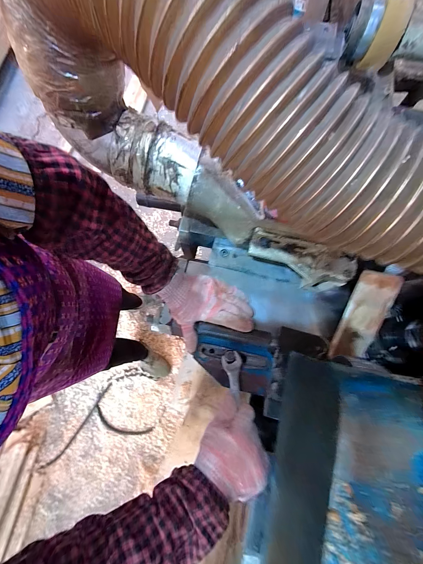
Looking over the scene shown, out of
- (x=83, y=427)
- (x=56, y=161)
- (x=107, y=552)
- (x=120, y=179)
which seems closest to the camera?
(x=56, y=161)

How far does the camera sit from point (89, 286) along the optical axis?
0.568m

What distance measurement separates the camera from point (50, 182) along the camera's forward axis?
20.0cm

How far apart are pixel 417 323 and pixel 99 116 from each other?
0.544 m

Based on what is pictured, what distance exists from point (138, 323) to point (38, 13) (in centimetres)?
114.5

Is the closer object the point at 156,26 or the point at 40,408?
the point at 156,26

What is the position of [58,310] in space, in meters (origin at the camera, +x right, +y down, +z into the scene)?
(-0.252, 0.047, 0.365)

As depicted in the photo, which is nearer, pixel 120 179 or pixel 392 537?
pixel 392 537

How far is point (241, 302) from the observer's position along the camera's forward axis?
411 mm

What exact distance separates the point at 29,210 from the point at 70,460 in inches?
53.62

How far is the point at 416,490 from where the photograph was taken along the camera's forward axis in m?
0.195

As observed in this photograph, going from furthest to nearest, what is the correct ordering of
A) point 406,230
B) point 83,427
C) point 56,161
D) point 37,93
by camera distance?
point 83,427 → point 37,93 → point 56,161 → point 406,230

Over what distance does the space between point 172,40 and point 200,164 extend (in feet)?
0.622

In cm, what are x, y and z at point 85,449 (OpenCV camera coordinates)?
(-60.7, 81.0, 107.6)

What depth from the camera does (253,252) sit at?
0.398m

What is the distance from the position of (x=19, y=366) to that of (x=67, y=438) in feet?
4.124

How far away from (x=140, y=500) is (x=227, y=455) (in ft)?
0.406

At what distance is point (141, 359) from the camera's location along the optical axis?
43.96 inches

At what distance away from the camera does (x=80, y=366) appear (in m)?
0.557

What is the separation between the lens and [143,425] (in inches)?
43.33

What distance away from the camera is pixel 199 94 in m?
0.171

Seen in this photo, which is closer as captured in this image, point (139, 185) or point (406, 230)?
point (406, 230)

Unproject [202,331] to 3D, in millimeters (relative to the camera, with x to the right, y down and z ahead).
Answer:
(-14, 87, 391)
